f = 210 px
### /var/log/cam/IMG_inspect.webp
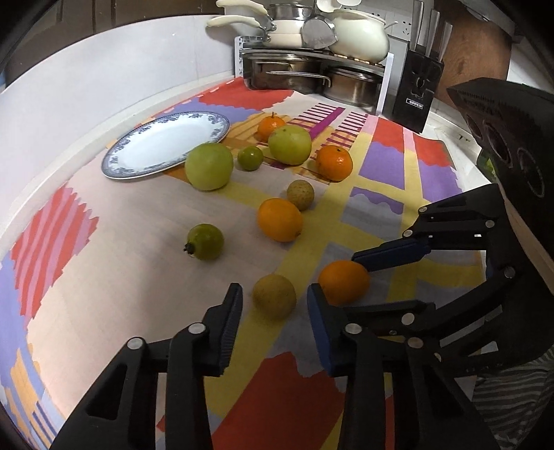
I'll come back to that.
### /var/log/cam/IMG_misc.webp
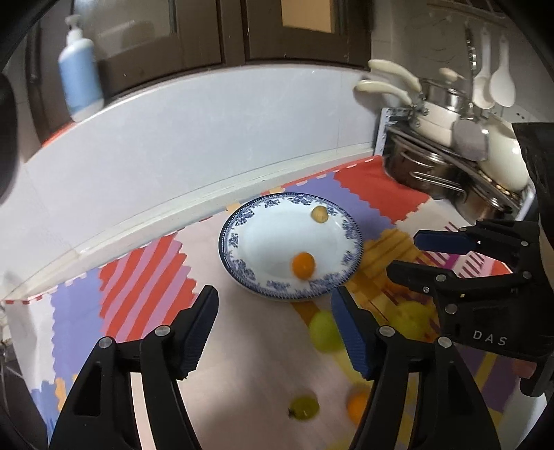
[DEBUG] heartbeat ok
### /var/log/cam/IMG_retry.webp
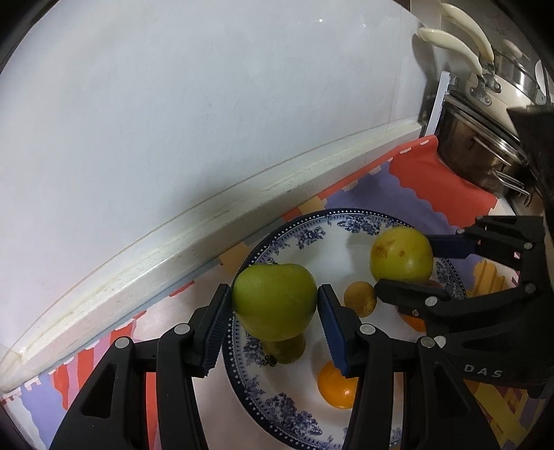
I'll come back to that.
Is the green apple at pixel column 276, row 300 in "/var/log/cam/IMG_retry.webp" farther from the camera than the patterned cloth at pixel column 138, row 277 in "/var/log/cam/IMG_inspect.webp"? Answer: no
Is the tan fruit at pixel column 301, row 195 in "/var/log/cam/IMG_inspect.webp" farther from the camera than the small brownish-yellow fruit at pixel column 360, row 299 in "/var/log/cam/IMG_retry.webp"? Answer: yes
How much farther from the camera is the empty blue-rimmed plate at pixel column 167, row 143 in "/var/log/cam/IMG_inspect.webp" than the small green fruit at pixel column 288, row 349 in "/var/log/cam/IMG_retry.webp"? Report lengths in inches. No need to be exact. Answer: 6 inches
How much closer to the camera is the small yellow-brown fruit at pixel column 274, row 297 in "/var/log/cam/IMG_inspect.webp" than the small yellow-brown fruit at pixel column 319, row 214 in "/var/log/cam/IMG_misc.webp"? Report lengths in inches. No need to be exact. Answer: 9 inches
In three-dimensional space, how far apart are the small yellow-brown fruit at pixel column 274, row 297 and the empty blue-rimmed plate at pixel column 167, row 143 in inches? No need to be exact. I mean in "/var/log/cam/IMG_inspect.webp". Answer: 12 inches
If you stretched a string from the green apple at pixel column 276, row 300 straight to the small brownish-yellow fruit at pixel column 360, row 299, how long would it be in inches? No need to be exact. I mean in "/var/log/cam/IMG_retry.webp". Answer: 3 inches
